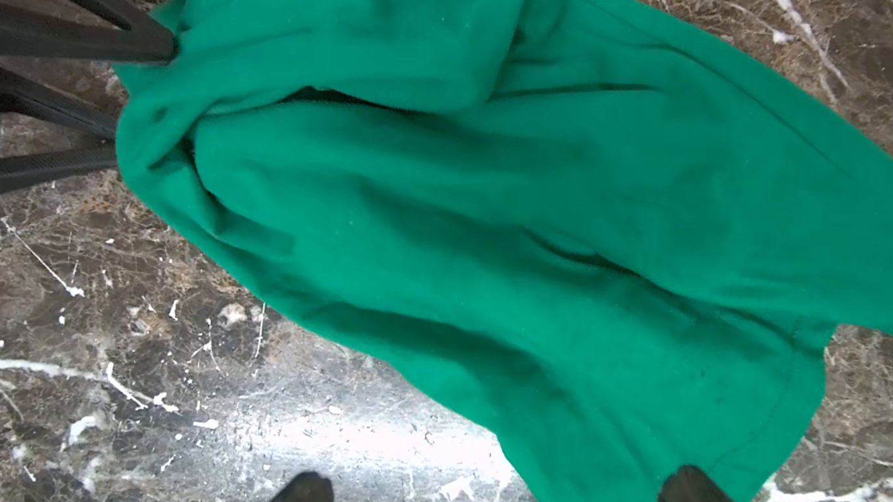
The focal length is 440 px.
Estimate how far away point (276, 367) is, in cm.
25.0
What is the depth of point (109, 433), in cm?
25.1
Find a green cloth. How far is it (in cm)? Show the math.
Position in the image: (535, 196)
Endpoints: (384, 359), (673, 19)
Size in pixels = sqrt((673 - 384)**2 + (359 - 19)**2) = 446 px
True size ~ 23.3 cm
Distance = focal length * true size / size in pixels = 440 * 23.3 / 446 = 23.0 cm
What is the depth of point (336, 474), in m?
0.251
